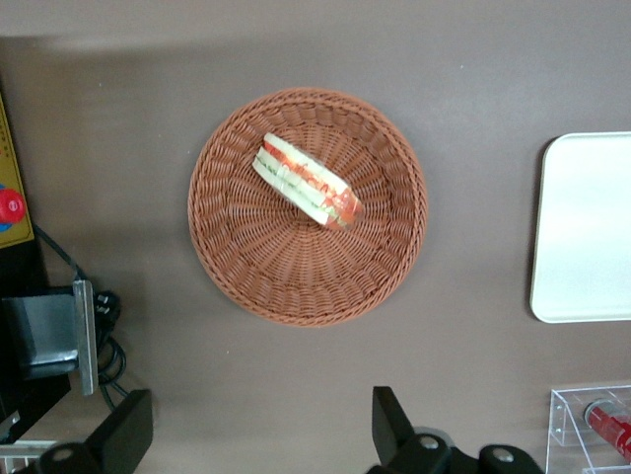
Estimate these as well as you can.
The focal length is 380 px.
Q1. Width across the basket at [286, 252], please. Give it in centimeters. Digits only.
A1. 29.0

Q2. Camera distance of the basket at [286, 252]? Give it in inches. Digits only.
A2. 20.5

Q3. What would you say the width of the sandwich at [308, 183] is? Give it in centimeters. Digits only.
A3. 5.2

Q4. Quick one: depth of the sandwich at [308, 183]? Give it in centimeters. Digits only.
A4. 40.9

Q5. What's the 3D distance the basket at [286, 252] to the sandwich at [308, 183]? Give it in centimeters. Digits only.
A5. 13.9

